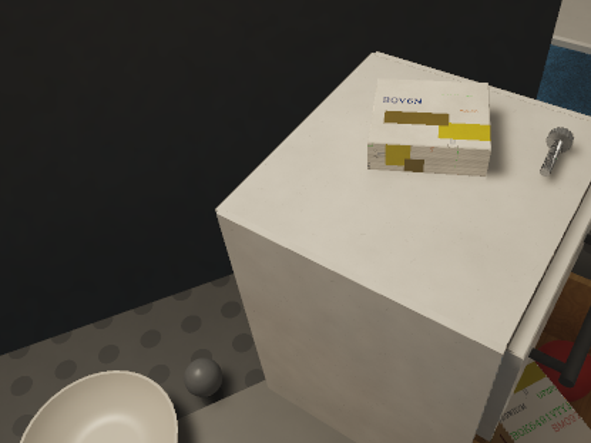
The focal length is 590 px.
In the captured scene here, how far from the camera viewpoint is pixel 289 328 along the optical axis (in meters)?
0.515

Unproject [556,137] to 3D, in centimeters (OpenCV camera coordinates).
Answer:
(20.1, -6.5, 44.7)

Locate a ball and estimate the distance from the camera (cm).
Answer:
[202, 378], 64.5 cm

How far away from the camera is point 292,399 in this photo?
648mm

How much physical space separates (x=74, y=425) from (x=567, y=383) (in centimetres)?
51.2

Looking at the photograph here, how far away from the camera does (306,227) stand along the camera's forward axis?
43.0 centimetres

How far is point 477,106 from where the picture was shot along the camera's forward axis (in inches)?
18.00

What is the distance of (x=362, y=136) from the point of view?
49.0cm

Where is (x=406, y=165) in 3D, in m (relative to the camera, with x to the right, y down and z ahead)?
(0.086, -0.043, 0.452)

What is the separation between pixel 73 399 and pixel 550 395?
50.2 centimetres

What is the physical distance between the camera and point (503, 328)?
360 millimetres

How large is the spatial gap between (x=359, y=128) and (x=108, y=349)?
1.419 feet

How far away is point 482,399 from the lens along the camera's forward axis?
40.0 cm

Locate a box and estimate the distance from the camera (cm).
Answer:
(430,127), 44.6 cm

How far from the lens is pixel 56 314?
114.0 centimetres
